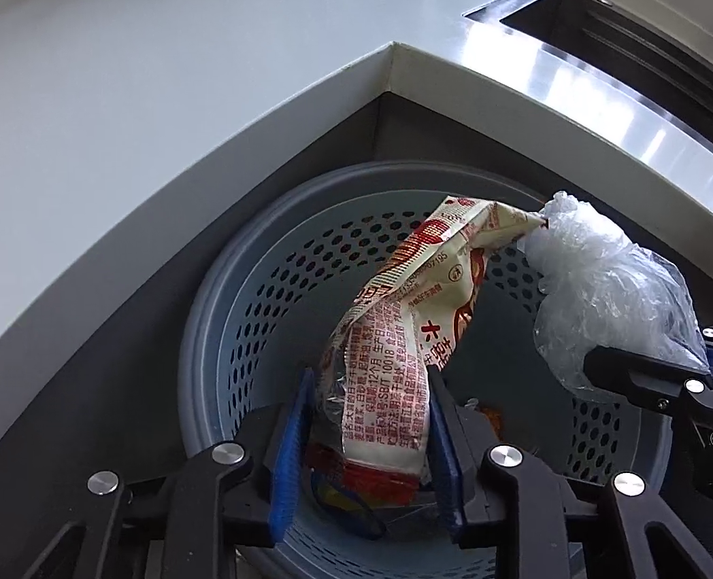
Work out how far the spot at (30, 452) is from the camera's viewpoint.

13.0 centimeters

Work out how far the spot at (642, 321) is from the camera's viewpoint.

13.0 centimeters

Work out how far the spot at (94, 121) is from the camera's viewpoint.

15.8 centimeters

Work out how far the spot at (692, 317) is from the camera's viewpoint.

12.6 centimeters

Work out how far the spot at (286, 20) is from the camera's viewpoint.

22.7 centimeters

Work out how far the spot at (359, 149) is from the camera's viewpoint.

27.8 centimeters

